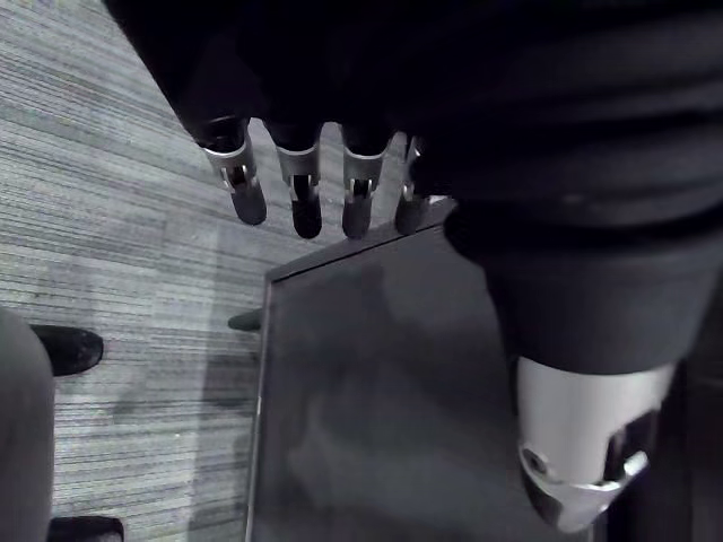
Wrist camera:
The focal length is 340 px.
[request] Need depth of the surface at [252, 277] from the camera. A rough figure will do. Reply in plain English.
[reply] Relative to the camera, the surface at [252, 277] sits at a depth of 0.67 m.
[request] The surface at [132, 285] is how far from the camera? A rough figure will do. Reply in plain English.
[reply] The scene depth at the surface at [132, 285] is 0.55 m.
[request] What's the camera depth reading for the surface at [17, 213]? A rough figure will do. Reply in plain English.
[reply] The surface at [17, 213] appears at a camera distance of 0.48 m.
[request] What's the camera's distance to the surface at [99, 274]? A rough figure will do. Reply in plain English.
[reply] In this image, the depth of the surface at [99, 274] is roughly 0.53 m.
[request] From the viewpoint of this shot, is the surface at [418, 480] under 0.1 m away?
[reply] nope
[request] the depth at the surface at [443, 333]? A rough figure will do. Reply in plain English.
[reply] Relative to the camera, the surface at [443, 333] sits at a depth of 0.21 m.
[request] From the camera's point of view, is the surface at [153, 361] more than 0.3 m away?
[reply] yep
